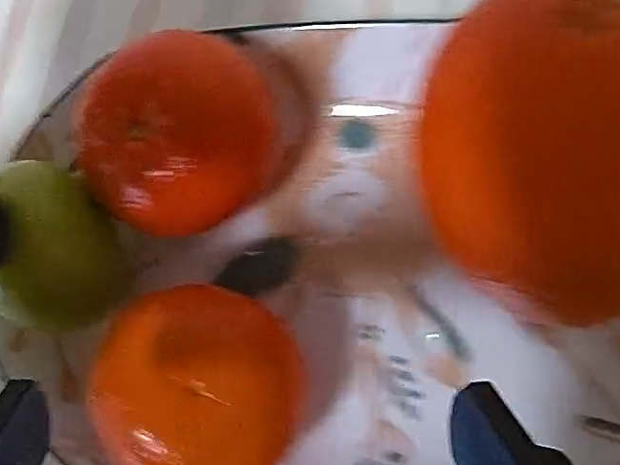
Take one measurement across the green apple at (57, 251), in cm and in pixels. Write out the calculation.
Real size: about 5.3 cm
Endpoints: (45, 331), (71, 169)
Apparent size = sqrt((71 - 45)^2 + (331 - 169)^2) = 164 px
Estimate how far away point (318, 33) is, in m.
0.185
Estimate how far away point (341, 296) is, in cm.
18.9
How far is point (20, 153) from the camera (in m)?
0.220
